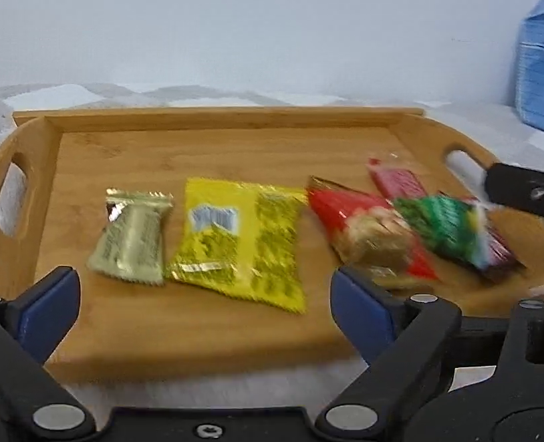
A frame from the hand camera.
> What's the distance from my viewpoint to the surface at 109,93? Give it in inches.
Roughly 19.8 in.
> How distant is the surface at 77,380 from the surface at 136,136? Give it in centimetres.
23.6 cm or so.
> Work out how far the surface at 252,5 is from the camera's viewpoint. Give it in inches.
Somewhere near 21.1 in.
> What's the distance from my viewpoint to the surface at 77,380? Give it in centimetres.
Estimated at 20.9 cm.
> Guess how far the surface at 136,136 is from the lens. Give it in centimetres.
It's about 39.4 cm away.
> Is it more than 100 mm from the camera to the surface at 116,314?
Yep.
